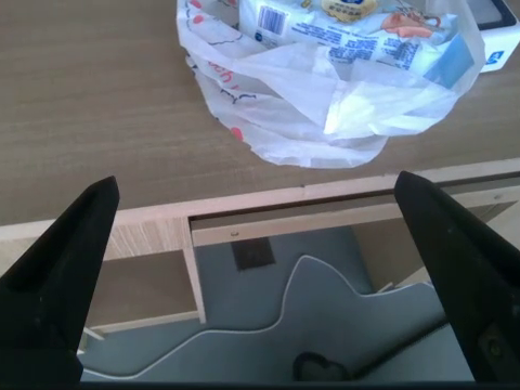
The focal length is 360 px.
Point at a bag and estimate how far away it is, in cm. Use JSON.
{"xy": [314, 112], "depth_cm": 32.0}
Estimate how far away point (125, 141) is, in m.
0.380
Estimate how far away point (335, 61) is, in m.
0.341
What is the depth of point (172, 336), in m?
0.934
